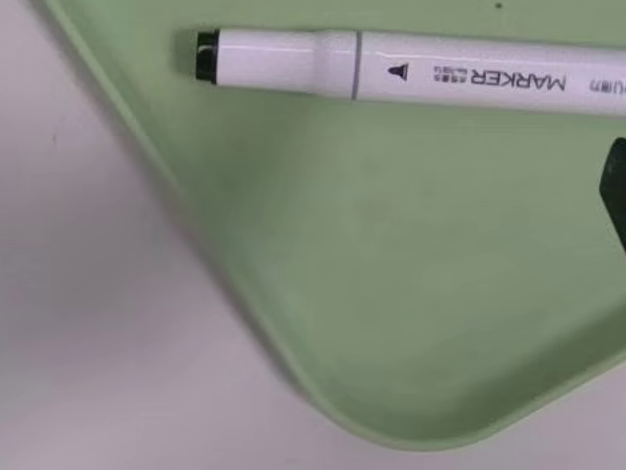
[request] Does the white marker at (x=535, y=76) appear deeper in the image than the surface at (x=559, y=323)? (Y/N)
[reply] N
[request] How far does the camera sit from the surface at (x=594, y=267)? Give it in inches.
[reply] 8.7 in
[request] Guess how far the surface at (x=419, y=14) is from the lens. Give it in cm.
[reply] 20.7 cm
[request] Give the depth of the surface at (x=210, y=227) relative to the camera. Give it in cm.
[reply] 21.2 cm
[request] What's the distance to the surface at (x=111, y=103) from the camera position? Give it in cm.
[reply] 21.3 cm
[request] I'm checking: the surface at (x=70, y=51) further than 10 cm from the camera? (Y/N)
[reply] Y
